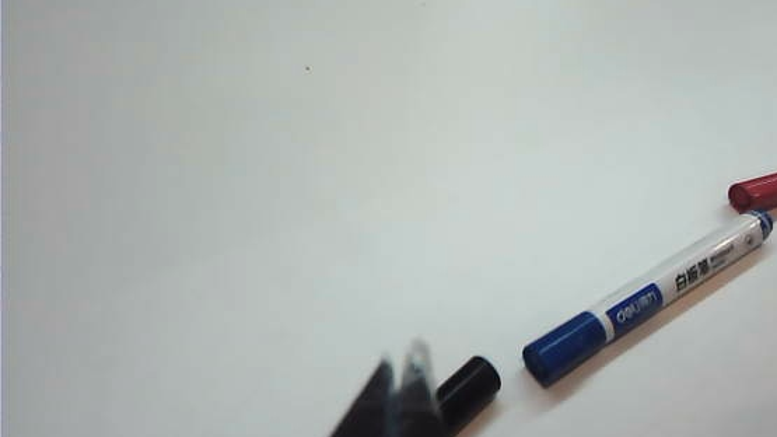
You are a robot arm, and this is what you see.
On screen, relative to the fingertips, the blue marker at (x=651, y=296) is higher.
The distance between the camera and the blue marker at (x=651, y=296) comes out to 262mm.
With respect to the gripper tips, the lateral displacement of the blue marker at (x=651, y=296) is 87mm to the right.
